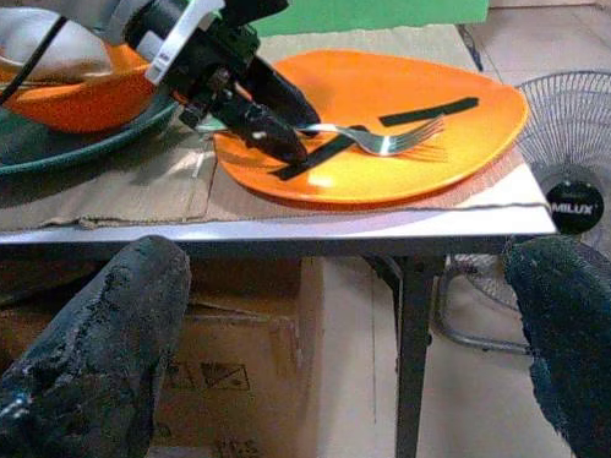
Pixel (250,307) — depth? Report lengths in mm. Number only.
532

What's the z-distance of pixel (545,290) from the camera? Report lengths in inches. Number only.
3.3

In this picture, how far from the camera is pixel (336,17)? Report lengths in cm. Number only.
54.8

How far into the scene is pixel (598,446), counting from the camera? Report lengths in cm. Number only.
7.3

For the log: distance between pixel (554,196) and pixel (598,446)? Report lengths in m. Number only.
0.822

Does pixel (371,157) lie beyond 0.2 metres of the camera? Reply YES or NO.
YES.

